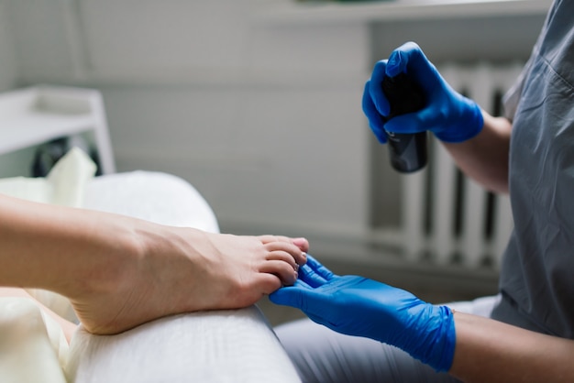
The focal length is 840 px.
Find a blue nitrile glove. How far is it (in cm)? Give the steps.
Position in the image: (372, 312)
Endpoints: (282, 287), (453, 342)
Span in pixels = √((453 - 282)² + (342 - 287)²) = 180 px
True span ≈ 16.5 cm
Distance from the camera = focal length · true span / span in pixels = 840 · 16.5 / 180 = 77.0 cm
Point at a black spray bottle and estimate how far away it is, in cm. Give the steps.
Position in the image: (403, 104)
Endpoints: (400, 73), (410, 172)
Span in pixels = √((410 - 400)² + (172 - 73)²) = 100 px
True span ≈ 11.3 cm
Distance from the camera = focal length · true span / span in pixels = 840 · 11.3 / 100 = 94.9 cm
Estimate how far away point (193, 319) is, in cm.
75.3
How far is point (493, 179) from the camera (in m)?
0.999
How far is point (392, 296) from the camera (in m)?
0.783
